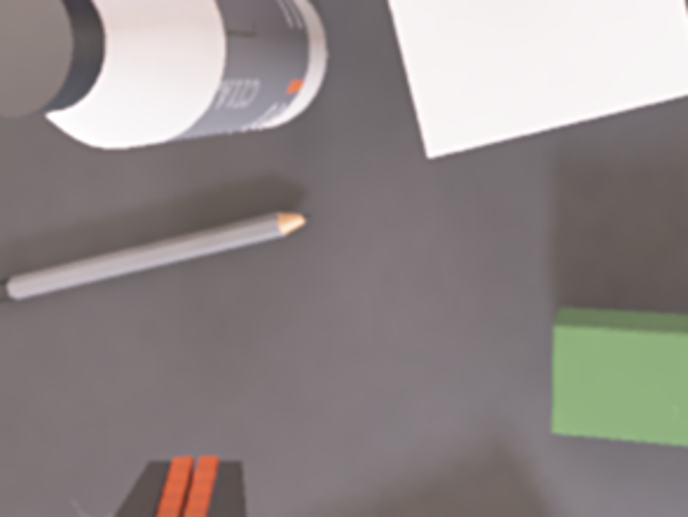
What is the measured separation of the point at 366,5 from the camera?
1.019 ft

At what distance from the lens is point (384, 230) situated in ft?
1.055

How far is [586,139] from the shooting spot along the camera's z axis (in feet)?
0.978

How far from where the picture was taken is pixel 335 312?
332 millimetres

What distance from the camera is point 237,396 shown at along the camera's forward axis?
1.141 feet

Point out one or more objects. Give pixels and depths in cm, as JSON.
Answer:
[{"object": "block", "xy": [658, 377], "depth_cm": 28.1}, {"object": "pencil", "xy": [141, 258], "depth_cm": 34.2}, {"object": "bottle", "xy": [134, 45], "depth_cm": 21.8}]

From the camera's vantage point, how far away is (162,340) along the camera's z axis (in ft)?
1.157
